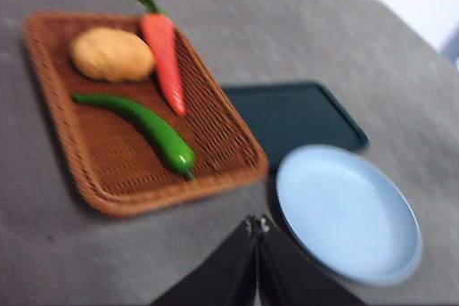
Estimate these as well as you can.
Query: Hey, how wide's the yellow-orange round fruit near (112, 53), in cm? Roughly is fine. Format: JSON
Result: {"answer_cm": 6}
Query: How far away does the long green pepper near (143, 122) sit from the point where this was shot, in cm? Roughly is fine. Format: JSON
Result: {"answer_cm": 45}
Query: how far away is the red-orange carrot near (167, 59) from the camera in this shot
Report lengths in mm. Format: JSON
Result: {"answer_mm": 511}
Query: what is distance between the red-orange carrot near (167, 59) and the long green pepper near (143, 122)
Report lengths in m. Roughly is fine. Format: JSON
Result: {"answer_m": 0.10}
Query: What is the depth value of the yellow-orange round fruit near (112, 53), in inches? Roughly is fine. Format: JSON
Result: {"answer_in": 18}
